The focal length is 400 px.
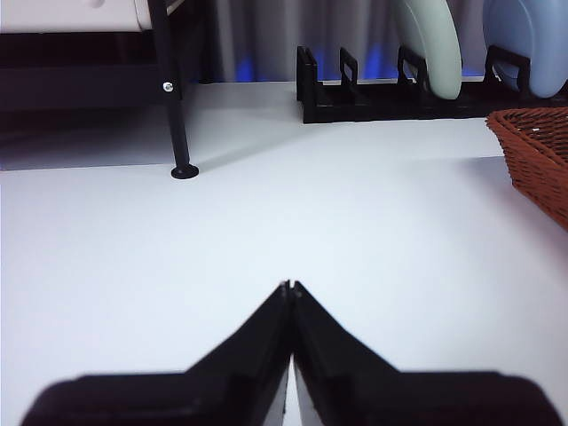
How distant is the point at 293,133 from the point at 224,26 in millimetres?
298

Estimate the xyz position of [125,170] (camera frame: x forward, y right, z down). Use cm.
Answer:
(44.1, -18.0, -4.7)

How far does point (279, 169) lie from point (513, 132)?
0.750 ft

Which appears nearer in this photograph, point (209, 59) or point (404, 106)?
point (404, 106)

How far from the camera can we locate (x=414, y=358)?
23.7 cm

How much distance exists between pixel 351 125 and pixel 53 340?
1.423ft

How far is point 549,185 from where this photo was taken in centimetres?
33.4

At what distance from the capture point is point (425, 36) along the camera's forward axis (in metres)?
0.512

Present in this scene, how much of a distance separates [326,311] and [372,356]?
0.023m

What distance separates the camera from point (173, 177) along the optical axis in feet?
1.401

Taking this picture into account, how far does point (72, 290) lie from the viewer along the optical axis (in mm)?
285

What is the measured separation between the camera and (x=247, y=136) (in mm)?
527

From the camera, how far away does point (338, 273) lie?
11.78 inches

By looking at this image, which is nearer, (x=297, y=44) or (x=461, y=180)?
(x=461, y=180)

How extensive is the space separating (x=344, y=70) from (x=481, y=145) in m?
0.241

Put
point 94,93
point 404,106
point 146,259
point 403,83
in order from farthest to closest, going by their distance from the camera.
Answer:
point 403,83 → point 404,106 → point 94,93 → point 146,259

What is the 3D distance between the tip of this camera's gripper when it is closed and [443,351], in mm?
151

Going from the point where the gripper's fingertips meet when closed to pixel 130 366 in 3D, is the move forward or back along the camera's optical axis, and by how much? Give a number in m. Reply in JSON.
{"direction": "forward", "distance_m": 0.101}

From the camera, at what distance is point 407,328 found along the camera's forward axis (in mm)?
255

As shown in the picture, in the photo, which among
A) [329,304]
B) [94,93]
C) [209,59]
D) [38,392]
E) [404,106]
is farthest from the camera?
[209,59]

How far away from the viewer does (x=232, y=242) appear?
0.332 m

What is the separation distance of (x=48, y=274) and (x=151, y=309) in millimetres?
93

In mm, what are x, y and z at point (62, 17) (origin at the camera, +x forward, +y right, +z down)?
(337, -190, -164)

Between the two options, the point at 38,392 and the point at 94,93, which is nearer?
the point at 38,392

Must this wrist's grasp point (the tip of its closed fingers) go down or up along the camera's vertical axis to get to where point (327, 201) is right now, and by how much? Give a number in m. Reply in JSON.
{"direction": "up", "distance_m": 0.039}

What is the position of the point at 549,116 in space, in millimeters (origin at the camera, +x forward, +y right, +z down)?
(404, 258, -97)

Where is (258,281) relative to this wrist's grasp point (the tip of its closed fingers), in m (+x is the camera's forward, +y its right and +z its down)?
(0.160, -0.023, 0.023)
